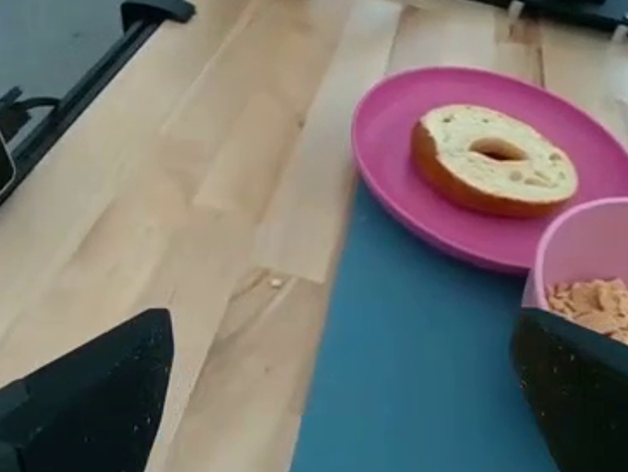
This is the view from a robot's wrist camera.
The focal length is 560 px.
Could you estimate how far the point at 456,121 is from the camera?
37.9 centimeters.

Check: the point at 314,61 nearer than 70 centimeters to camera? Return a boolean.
True

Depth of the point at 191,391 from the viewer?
26.1 centimeters.

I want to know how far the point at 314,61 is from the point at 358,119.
12.2 centimeters.

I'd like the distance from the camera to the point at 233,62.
44.8 centimeters.

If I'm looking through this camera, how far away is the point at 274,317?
29.4 centimeters.

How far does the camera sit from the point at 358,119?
37.1 centimeters.

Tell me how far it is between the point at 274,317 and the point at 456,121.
18.8 centimeters.

